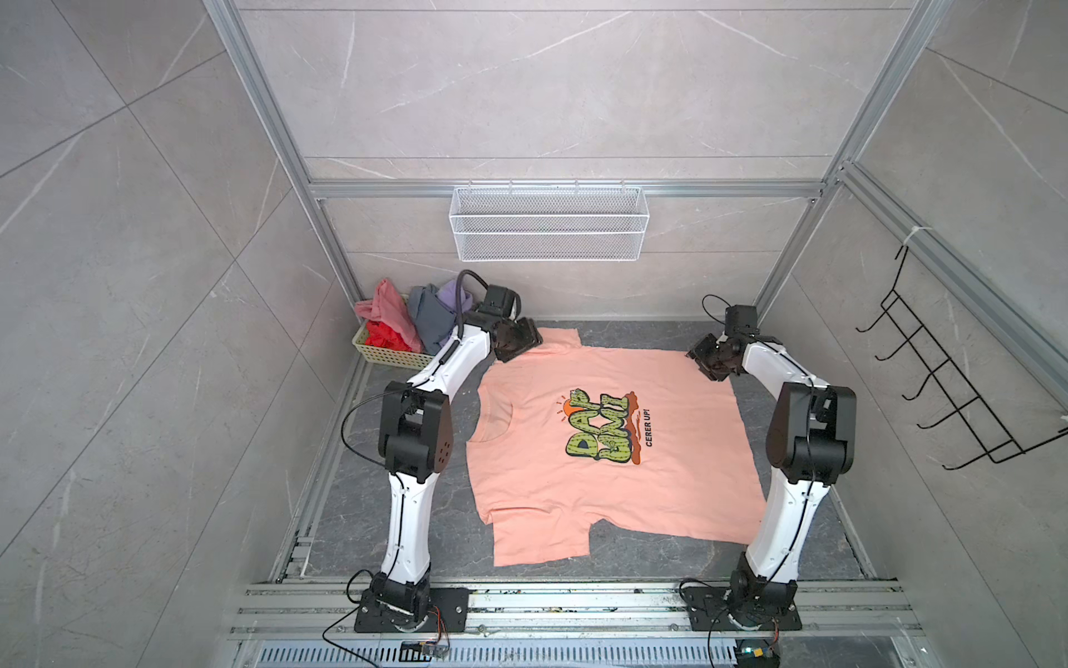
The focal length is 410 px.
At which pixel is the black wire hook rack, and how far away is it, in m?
(896, 316), 0.783 m
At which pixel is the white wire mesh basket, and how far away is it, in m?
(489, 229), 0.897 m
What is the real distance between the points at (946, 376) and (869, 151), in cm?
49.0
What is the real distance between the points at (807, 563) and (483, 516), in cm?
65.8
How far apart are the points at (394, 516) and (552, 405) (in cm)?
50.1
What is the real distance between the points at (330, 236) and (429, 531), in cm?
74.7
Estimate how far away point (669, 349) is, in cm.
116.3
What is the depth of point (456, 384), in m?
0.640
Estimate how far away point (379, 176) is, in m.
0.922
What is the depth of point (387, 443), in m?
0.589
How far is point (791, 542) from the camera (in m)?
0.615
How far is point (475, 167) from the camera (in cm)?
90.8
